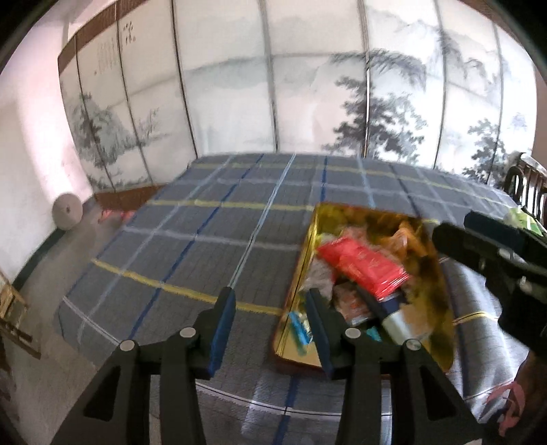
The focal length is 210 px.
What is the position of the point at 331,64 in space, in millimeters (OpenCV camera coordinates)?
(295, -821, 720)

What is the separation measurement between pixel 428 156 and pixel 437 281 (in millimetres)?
1142

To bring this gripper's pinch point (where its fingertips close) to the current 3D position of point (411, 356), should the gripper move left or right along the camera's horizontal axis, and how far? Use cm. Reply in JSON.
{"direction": "right", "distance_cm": 5.4}

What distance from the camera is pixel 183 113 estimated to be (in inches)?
39.68

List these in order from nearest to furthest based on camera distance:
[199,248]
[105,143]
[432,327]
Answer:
[432,327], [199,248], [105,143]

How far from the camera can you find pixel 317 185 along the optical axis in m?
0.460

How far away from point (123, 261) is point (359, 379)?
0.398m

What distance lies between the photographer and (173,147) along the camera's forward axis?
45.93 inches

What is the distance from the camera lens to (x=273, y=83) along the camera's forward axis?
2.844 feet

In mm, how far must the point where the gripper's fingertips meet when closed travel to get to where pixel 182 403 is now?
93

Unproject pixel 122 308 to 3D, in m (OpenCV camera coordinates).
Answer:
(-0.217, 0.105, 0.240)

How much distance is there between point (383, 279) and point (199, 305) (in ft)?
0.712

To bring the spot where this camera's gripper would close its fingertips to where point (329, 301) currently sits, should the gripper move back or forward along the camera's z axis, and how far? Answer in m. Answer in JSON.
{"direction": "forward", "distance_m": 0.077}

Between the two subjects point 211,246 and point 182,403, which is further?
point 211,246

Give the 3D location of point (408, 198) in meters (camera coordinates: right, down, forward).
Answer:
(0.317, -0.089, 0.401)

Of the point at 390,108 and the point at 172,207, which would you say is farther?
the point at 390,108

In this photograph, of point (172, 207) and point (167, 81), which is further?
point (167, 81)

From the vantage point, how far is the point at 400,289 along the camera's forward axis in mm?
204

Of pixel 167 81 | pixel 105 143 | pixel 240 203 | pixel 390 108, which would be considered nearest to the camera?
pixel 240 203

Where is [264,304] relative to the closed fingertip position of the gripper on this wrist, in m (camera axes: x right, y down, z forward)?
(-0.006, 0.046, 0.112)

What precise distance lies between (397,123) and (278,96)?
64.0cm

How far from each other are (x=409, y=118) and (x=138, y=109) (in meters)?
1.633

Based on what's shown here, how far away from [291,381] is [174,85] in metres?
1.367

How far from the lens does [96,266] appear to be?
31.0 cm

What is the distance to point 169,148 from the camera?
117.7cm

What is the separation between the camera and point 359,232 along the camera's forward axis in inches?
11.46

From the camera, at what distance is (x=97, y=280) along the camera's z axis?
0.924 ft
